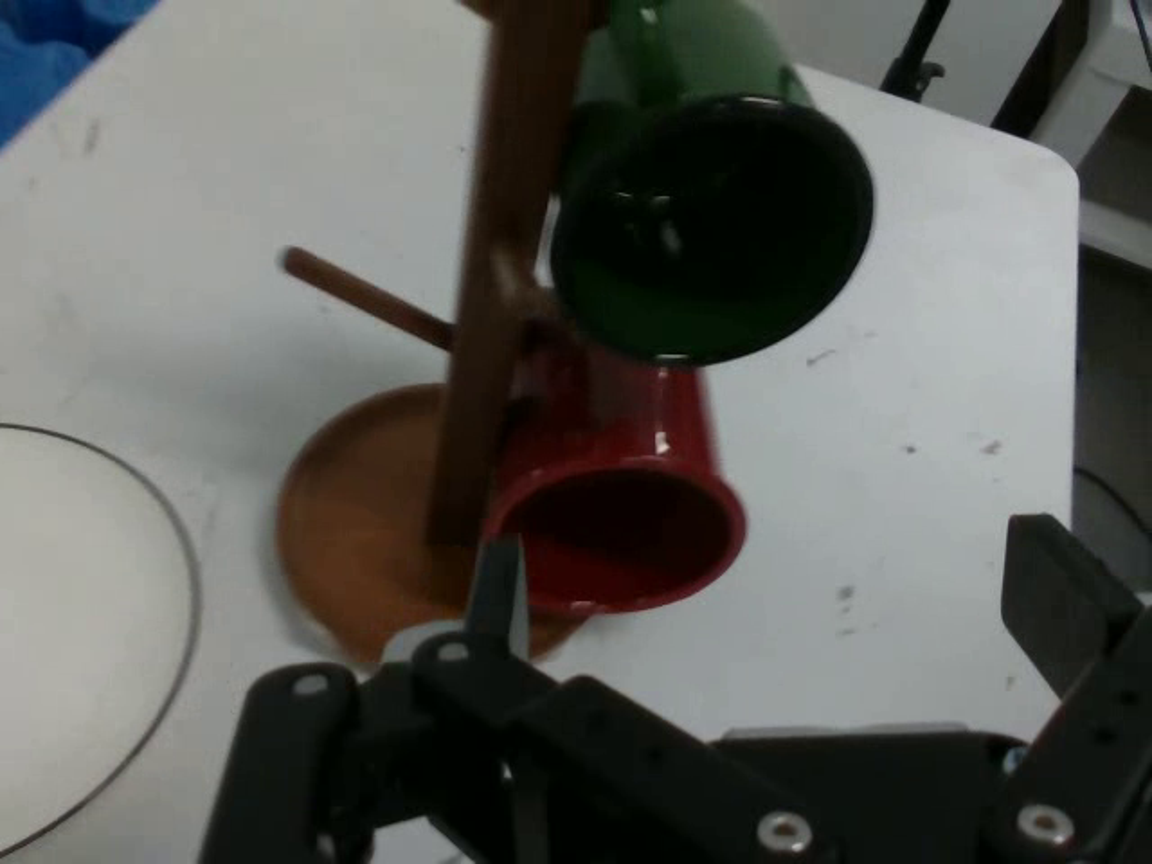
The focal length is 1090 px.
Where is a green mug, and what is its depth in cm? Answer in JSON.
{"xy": [713, 224], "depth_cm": 35.2}
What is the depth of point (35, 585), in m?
0.427
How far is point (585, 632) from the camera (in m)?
0.466
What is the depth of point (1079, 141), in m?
1.111
